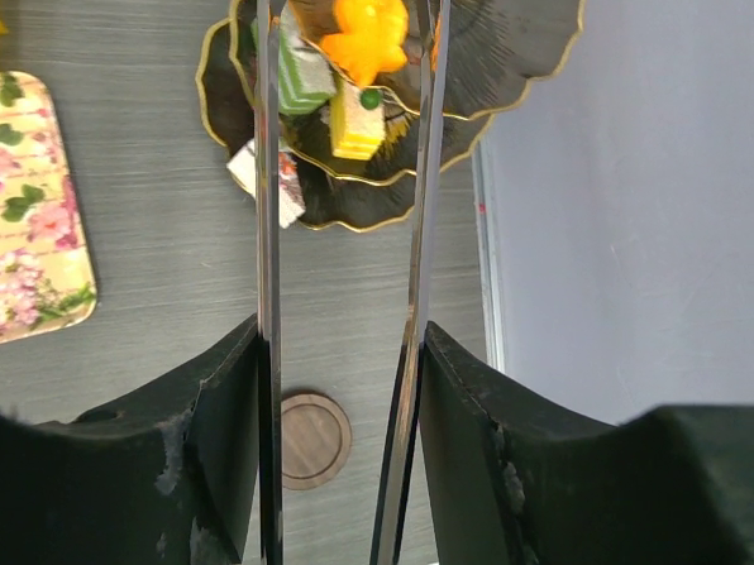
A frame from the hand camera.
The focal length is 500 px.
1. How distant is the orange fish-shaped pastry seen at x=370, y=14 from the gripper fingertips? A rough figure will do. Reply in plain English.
Distance from the claw tips to the orange fish-shaped pastry seen at x=370, y=14 is estimated at 16 cm.
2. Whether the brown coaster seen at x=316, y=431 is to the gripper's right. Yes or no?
No.
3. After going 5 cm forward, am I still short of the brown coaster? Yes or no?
Yes.
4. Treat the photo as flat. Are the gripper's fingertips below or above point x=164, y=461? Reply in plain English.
The gripper's fingertips appear above point x=164, y=461 in the photo.
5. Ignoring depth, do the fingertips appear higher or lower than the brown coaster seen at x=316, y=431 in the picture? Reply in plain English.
In the picture, the fingertips appear higher than the brown coaster seen at x=316, y=431.
